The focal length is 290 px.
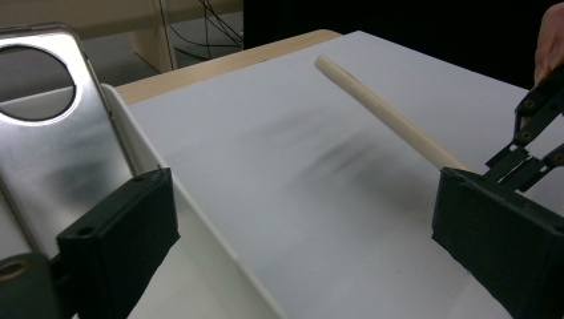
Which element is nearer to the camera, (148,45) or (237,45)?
(148,45)

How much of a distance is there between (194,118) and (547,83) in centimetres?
33.7

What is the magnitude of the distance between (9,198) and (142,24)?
156.2 centimetres

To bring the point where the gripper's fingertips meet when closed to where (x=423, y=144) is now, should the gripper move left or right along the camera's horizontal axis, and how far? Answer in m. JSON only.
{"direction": "right", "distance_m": 0.091}

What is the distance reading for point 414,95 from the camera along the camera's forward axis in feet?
1.451

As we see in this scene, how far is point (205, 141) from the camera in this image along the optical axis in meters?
0.335

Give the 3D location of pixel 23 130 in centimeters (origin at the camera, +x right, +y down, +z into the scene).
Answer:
(-17.9, -2.0, 19.8)

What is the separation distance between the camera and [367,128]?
0.377m

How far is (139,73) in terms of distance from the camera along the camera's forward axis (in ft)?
5.825

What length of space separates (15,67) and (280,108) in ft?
7.245

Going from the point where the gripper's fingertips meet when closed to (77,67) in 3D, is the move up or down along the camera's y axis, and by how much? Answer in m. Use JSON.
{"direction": "up", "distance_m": 0.076}

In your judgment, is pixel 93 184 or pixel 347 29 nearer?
pixel 93 184

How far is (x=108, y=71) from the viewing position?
1780 millimetres

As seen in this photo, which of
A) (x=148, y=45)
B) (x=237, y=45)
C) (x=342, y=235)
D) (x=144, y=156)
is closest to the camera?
(x=144, y=156)

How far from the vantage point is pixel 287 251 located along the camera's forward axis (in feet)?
0.780

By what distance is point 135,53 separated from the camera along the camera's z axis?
6.497ft

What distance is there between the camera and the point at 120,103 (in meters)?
0.209

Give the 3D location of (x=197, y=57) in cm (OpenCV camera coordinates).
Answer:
(-56.6, -68.5, 193.0)

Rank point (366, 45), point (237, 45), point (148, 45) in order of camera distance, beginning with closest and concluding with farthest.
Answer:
point (366, 45)
point (148, 45)
point (237, 45)

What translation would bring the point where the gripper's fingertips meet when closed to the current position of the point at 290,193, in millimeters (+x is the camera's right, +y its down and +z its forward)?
(-1, 26, 172)

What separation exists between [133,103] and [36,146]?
23.0cm

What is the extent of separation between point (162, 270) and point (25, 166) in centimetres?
11.9

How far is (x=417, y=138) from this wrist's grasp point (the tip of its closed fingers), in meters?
0.129

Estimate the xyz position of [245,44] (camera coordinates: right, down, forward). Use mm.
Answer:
(-201, -636, 1589)

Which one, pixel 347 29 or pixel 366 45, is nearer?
pixel 366 45

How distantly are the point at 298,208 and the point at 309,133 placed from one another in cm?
11.8

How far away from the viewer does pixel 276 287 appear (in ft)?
0.707
